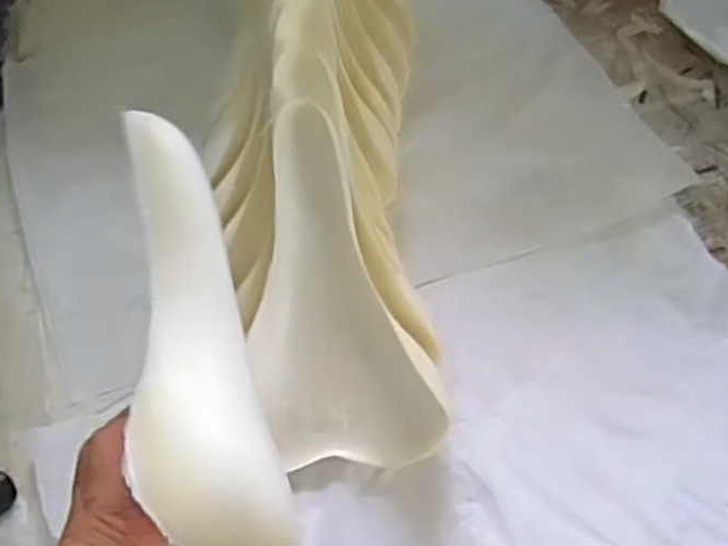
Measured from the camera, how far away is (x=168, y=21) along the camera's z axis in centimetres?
84.3

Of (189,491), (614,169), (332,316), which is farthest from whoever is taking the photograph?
(614,169)

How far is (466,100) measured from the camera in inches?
31.43

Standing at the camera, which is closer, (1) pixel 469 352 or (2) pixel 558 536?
(2) pixel 558 536

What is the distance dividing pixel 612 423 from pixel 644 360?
0.063m

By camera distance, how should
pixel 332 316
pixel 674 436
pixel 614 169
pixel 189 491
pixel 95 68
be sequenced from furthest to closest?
pixel 95 68 → pixel 614 169 → pixel 674 436 → pixel 332 316 → pixel 189 491

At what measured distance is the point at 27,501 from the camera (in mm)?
580

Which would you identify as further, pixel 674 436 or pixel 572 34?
pixel 572 34

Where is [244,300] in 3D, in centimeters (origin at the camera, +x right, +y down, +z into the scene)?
(-8.5, 2.0, 57.1)

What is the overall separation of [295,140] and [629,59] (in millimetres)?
467

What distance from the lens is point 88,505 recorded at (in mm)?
442

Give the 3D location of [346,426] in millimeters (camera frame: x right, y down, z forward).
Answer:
(-13, 113, 597)

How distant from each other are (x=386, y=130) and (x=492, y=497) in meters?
0.308

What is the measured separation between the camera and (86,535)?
1.420ft

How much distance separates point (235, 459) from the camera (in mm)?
396

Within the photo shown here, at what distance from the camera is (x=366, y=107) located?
2.175 ft

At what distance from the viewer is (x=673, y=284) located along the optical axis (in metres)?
0.706

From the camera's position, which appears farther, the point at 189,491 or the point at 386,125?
the point at 386,125

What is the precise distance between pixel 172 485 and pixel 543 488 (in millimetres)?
333

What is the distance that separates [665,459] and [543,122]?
13.14 inches

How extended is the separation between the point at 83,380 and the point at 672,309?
19.32 inches

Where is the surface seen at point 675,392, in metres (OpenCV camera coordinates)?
(0.252, 0.097, 0.665)

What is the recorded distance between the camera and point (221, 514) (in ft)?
1.242
